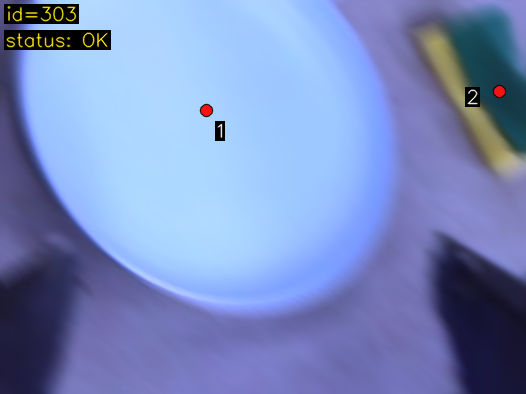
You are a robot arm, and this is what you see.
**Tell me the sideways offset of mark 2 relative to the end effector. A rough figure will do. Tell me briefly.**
15 cm right, roughly.

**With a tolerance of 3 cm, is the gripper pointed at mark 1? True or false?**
False

